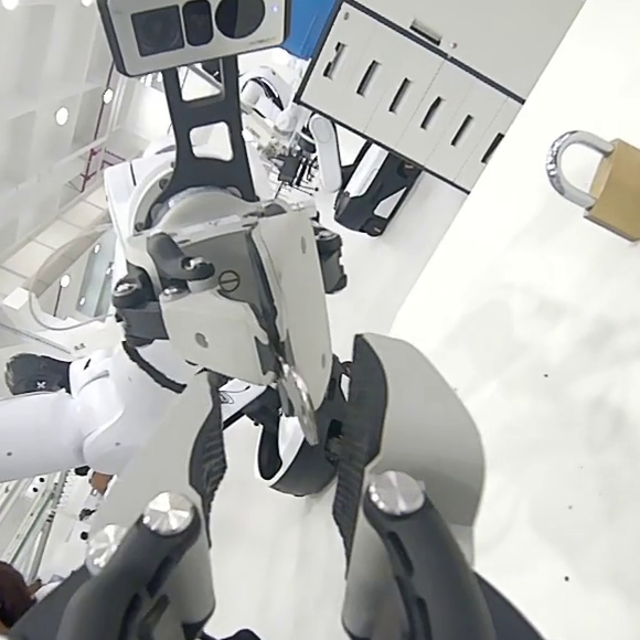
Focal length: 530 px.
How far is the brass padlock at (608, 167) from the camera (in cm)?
26.8
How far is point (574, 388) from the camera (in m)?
0.28
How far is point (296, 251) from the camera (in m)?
0.18
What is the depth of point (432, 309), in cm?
51.9
